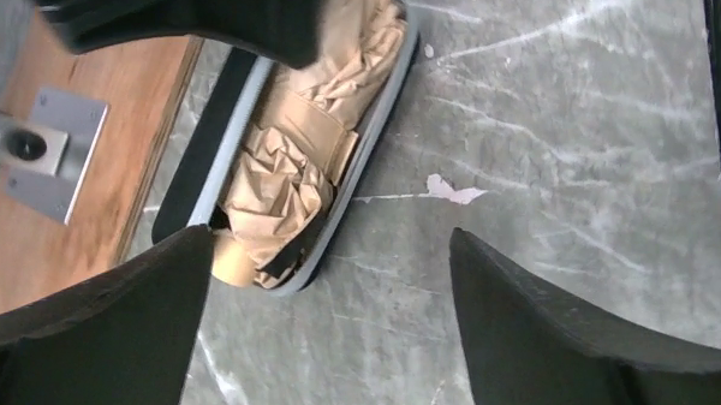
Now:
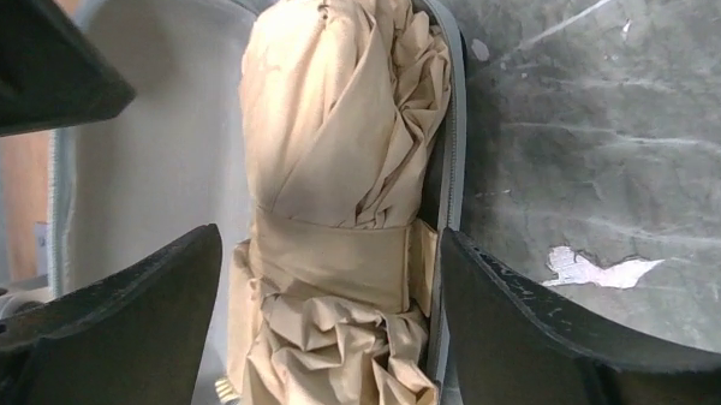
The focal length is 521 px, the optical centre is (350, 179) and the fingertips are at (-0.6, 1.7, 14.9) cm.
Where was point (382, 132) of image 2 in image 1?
[345, 53]
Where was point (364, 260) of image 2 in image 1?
[310, 126]
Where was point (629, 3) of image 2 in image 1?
[513, 47]
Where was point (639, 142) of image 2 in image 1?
[496, 122]
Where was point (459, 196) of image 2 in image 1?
[380, 118]
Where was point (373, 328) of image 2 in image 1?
[298, 166]
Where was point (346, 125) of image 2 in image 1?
[325, 37]
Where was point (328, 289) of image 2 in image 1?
[282, 130]
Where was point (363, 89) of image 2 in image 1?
[343, 22]
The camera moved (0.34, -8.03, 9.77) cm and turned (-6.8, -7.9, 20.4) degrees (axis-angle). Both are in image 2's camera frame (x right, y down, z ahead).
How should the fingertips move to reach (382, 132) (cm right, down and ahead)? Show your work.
Match in image 1: (345, 53)
Lens distortion: small
Without the rotation = (345, 53) rotated by (6.8, 7.9, -20.4) degrees = (360, -17)
Shift in y = -17 − 132 = -149 px
Pixels from centre = -17 − 179 = -196 px
Depth = (focal length × move down − pixels from centre × move ahead) / shift = (521 × (-8.03) − (-196) × 9.77) / (-149) = (-4183.63 − (-1914.92)) / (-149) = -2268.71 / (-149) = 15.2 cm
Right of the camera = (x − centre x) × depth / focal length = (382 − 350) × 15.2 / 521 = 0.9 cm
Down from the camera = (y − centre y) × depth / focal length = (132 − 179) × 15.2 / 521 = -1.4 cm
Offset = (right, down, depth) − fingertips = (0.9, -1.4, 15.2) − (-0.6, 1.7, 14.9) = (1.5, -3.1, 0.3) cm
Between the fingers? no
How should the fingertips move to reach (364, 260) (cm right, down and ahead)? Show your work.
Match in image 1: (310, 126)
Lens distortion: small
Without the rotation = (310, 126) rotated by (6.8, 7.9, -20.4) degrees = (353, 69)
Shift in y = 69 − 260 = -191 px
Pixels from centre = 69 − 179 = -110 px
Depth = (focal length × move down − pixels from centre × move ahead) / shift = (521 × (-8.03) − (-110) × 9.77) / (-191) = (-4183.63 − (-1074.7)) / (-191) = -3108.93 / (-191) = 16.3 cm
Right of the camera = (x − centre x) × depth / focal length = (364 − 350) × 16.3 / 521 = 0.4 cm
Down from the camera = (y − centre y) × depth / focal length = (260 − 179) × 16.3 / 521 = 2.5 cm
Offset = (right, down, depth) − fingertips = (0.4, 2.5, 16.3) − (-0.6, 1.7, 14.9) = (1.0, 0.8, 1.4) cm
Between the fingers? maybe
